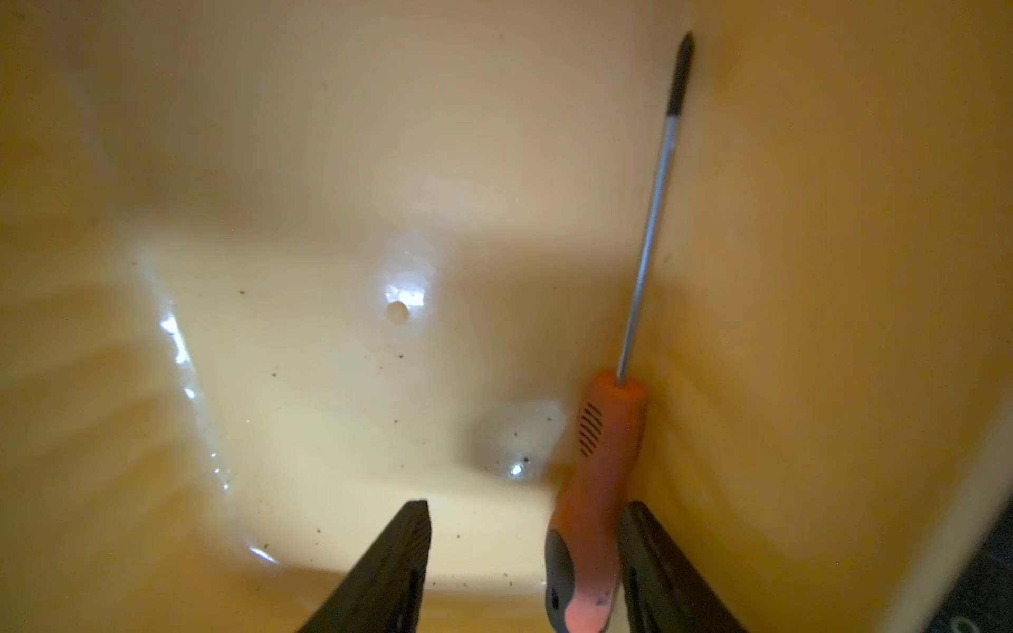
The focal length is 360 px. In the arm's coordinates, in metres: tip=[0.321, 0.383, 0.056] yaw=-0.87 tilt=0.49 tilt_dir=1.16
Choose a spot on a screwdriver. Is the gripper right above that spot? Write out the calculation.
Screwdriver: pixel (582, 548)
Where the gripper would land: (534, 469)
Error right in the picture ≈ 0.018 m
Error up in the picture ≈ -0.013 m
Picture right, in the arm's axes = (cos(yaw), sin(yaw)) = (cos(-0.87), sin(-0.87)) = (0.645, -0.764)
Picture up, in the arm's axes = (-sin(yaw), cos(yaw)) = (0.764, 0.645)
Move = error right * picture right + error up * picture up = 0.018 * (0.645, -0.764) + (-0.013) * (0.764, 0.645) = (0.002, -0.022) m
Goal = tip + move = (0.321, 0.383) + (0.002, -0.022) = (0.323, 0.361) m
Distance to move = sqrt(0.002^2 + (-0.022)^2) = 0.022 m
Lined up (within 0.02 m)? 0.022 >= 0.02, so no
